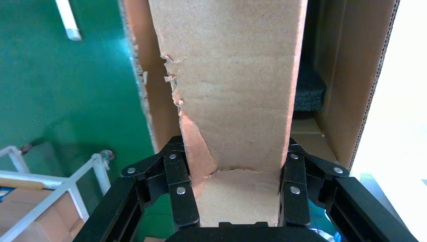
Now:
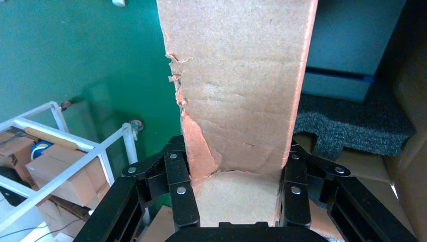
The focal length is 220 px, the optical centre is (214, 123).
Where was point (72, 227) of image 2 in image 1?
out of view
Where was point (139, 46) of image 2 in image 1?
[99, 75]
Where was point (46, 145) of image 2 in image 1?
[6, 191]
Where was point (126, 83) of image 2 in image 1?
[90, 114]
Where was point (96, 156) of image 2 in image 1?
[66, 191]
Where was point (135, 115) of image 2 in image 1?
[104, 145]
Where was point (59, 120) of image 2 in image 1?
[19, 164]
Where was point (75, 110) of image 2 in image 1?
[37, 152]
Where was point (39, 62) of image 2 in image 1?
out of view
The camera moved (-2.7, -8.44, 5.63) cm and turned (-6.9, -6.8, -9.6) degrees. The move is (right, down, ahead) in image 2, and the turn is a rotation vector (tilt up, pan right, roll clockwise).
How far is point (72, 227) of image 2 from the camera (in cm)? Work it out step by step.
In image 1: out of view, so can't triangulate
Depth ~ 151.4 cm
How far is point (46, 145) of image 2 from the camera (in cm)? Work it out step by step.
In image 1: (6, 191)
Lens distortion: small
Corrected for the turn = (6, 191) rotated by (6.9, 6.8, 9.6) degrees = (49, 129)
Disparity in y = 129 - 145 = -16 px
Pixels from centre = 129 - 123 = 6 px
Depth = (focal length * move down - pixels from centre * move ahead) / disparity = (220 * (-8.44) - 6 * 5.63) / (-16) = (-1856.8 - 33.78) / (-16) = -1890.58 / (-16) = 118.2 cm
